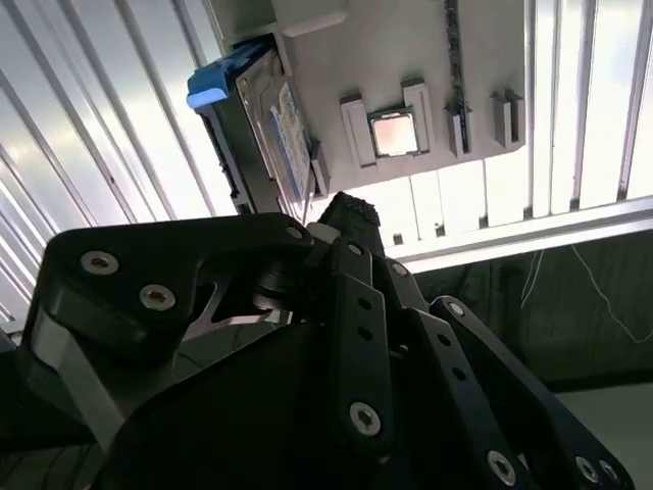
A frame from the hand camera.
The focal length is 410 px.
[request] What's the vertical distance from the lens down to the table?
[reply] roughly 13.0 inches
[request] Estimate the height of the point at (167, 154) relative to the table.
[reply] roughly 0.0 inches
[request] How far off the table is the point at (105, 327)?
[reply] roughly 11.1 inches
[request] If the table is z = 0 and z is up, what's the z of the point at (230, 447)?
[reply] roughly 11.7 inches
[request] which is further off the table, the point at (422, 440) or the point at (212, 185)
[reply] the point at (422, 440)
